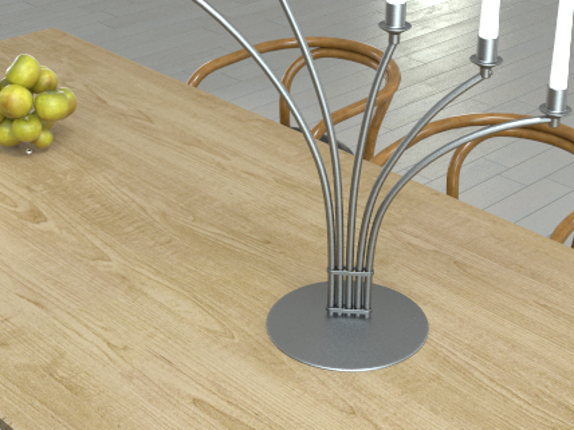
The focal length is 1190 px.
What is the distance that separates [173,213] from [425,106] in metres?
2.71

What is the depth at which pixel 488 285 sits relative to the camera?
6.80 ft

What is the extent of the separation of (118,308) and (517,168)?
8.58 ft

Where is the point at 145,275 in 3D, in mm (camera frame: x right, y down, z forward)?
(-245, 102, 2100)

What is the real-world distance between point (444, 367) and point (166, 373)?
42 cm

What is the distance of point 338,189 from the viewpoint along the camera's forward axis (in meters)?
1.85

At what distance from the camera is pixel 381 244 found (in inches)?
86.7

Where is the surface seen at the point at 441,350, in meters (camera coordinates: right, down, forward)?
(0.25, 0.21, 1.90)

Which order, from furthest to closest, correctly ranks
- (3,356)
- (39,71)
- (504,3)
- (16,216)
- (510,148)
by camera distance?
1. (504,3)
2. (510,148)
3. (39,71)
4. (16,216)
5. (3,356)

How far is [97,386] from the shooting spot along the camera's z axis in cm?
182

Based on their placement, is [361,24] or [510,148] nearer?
[510,148]

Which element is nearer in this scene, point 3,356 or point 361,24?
point 3,356

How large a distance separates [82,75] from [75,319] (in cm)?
110

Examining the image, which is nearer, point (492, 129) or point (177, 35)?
point (492, 129)

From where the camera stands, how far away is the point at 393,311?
6.49 ft

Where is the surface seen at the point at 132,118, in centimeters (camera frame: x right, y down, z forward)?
(-35, -22, 270)

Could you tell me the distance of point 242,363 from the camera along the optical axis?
6.14 feet

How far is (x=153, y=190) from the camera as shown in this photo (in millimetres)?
2385

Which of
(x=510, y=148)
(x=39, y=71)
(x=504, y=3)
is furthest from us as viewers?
(x=504, y=3)

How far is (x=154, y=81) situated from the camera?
291 cm

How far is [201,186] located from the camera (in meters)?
2.40

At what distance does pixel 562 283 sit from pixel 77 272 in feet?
2.77

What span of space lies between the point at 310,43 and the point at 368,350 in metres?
1.70
